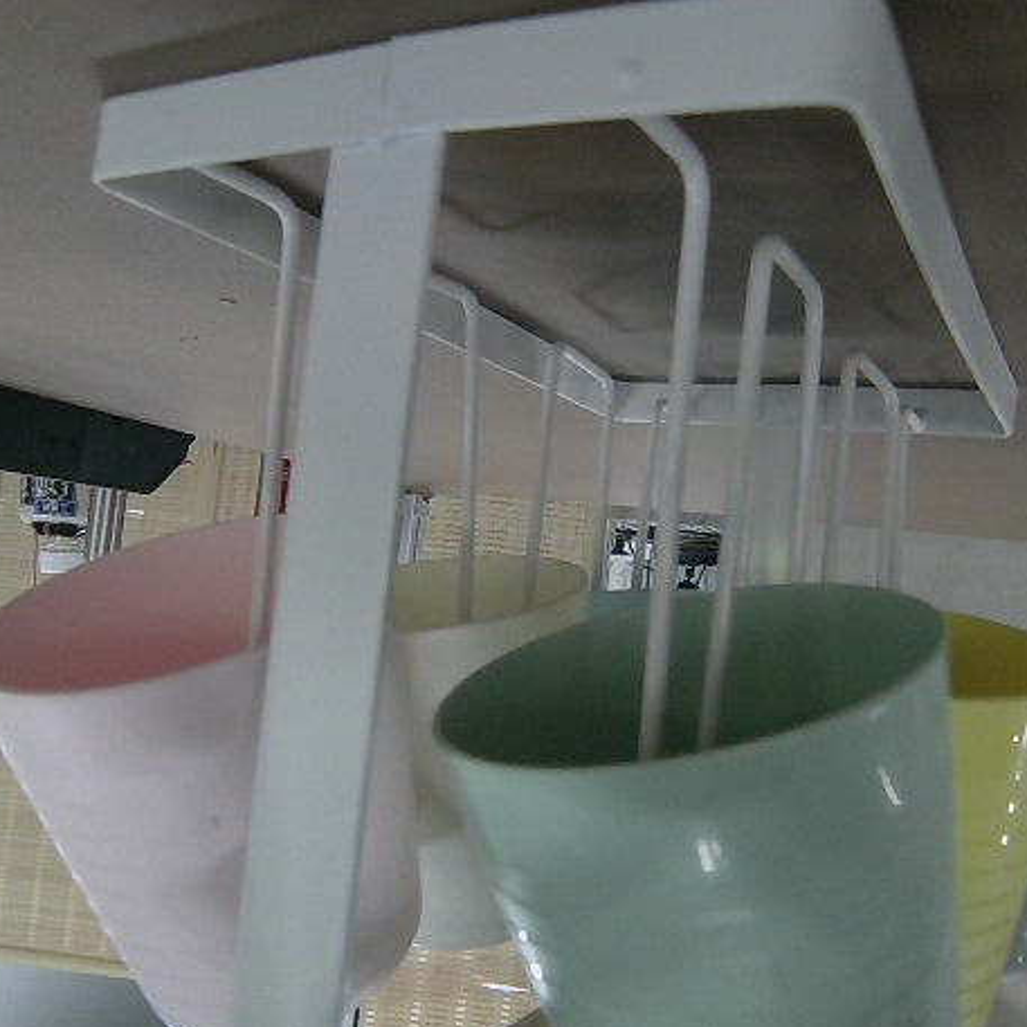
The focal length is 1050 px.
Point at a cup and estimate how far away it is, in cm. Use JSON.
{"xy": [735, 906], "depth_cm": 14.7}
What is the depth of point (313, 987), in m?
0.16
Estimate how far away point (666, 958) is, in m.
0.15
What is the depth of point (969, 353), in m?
0.23
